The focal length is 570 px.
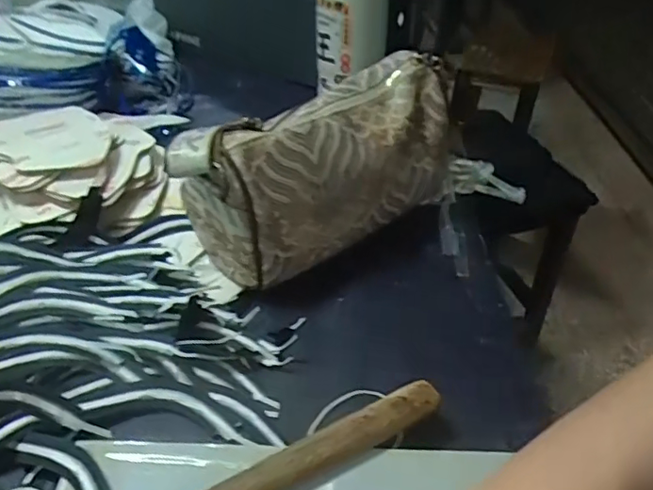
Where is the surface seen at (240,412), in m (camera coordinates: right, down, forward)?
(-0.059, 0.115, 0.388)

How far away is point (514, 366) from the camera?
1.397ft

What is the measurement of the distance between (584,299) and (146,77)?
1.31m

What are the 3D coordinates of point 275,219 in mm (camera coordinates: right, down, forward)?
(-38, -19, 423)

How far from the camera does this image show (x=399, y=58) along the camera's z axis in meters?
0.50

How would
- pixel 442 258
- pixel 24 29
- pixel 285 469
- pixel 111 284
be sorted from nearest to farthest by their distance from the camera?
pixel 285 469 < pixel 111 284 < pixel 442 258 < pixel 24 29

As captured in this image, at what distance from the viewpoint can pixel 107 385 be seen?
1.274 ft

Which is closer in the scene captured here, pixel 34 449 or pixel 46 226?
pixel 34 449

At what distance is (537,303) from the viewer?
3.992ft

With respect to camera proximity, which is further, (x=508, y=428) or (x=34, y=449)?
(x=508, y=428)

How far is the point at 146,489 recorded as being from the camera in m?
0.34

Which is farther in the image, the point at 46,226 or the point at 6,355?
the point at 46,226

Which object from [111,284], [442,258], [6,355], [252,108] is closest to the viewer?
[6,355]

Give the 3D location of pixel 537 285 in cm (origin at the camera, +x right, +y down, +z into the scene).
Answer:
(44.6, 8.5, 119.7)

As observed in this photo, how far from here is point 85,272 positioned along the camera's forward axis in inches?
17.34

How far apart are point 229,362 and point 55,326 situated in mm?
124

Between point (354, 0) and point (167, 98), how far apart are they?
0.834ft

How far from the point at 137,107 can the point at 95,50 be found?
0.07m

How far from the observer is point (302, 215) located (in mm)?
437

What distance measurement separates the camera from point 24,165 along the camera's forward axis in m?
0.51

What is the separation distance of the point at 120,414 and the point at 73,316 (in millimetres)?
81

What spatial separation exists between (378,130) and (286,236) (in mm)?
120

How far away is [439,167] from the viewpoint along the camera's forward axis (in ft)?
1.71
